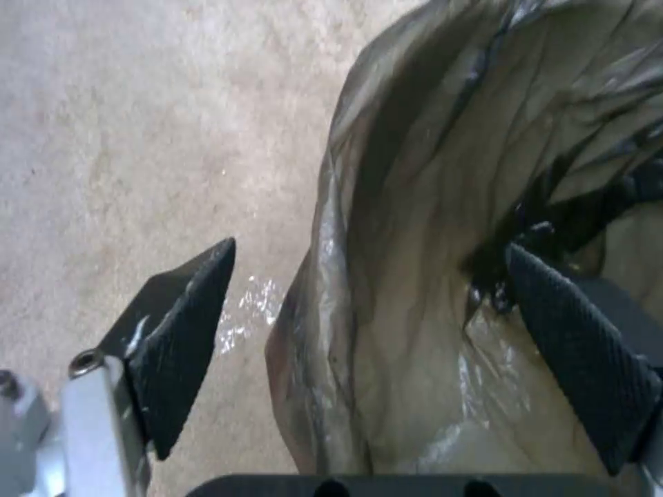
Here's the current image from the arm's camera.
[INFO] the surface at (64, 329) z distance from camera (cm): 30.7
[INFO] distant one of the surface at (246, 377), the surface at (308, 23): surface at (308, 23)
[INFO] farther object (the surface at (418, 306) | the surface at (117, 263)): surface at (117, 263)
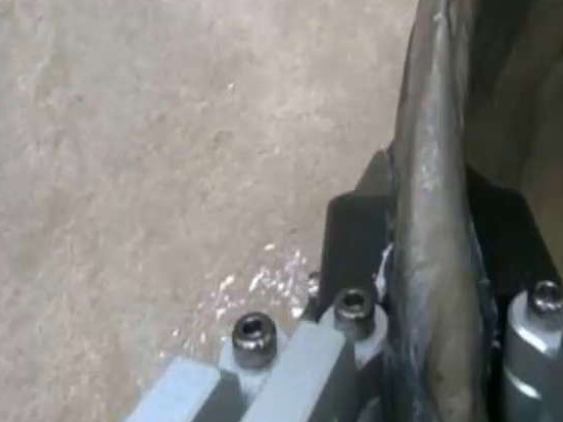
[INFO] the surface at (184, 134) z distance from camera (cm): 37.3
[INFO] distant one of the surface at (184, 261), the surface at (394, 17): surface at (394, 17)
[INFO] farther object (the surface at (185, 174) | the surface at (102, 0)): surface at (102, 0)
